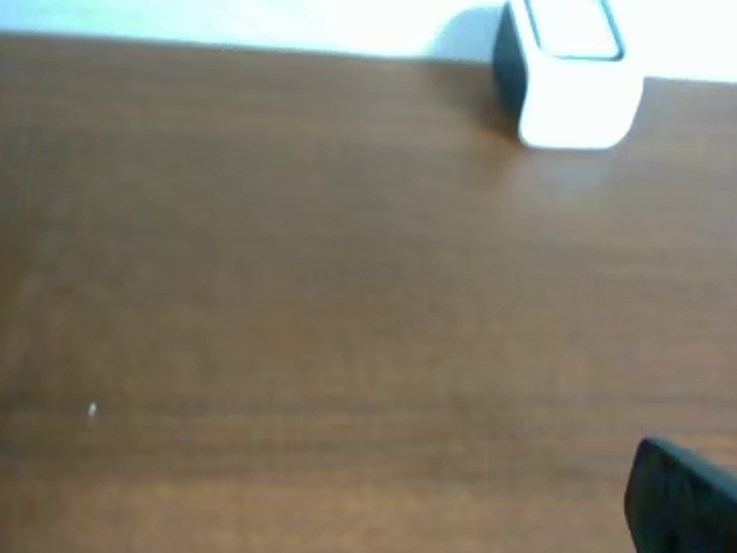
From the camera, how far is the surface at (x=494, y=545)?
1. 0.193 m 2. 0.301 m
2
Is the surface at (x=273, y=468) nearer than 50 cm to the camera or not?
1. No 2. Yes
2
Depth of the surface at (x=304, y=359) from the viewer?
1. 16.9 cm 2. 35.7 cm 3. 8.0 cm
2
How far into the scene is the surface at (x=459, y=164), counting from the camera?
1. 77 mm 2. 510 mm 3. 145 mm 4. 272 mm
2
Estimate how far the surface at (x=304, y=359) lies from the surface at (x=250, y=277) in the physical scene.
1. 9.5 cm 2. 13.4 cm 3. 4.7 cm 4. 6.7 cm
4
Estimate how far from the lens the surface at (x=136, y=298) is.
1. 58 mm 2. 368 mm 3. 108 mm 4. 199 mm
2
